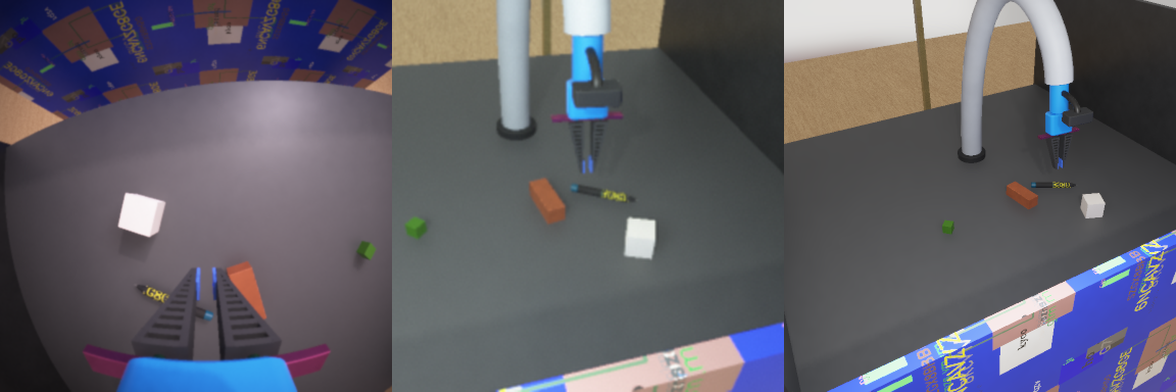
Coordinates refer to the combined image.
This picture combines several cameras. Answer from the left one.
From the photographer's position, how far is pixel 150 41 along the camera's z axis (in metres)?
0.344

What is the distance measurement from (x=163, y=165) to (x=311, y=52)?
0.511 meters

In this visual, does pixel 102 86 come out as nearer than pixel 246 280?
No

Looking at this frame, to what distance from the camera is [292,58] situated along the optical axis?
42.2cm

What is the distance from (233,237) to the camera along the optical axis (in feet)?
0.933

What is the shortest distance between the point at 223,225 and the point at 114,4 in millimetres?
435

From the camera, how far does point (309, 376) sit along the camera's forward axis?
26.0cm

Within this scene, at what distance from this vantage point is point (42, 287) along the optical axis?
30.7cm

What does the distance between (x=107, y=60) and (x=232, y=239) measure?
0.484 metres

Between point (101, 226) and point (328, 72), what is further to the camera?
point (328, 72)

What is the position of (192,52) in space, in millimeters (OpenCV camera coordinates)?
(-14, -352, 404)

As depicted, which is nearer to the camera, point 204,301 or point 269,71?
point 204,301

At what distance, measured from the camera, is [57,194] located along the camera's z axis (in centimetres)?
30.8

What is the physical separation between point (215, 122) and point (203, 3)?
25.2 cm

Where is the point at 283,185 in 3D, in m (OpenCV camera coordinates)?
(0.132, -0.016, 0.281)

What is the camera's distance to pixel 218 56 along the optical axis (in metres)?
0.427

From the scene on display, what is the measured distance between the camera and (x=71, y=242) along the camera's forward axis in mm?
303
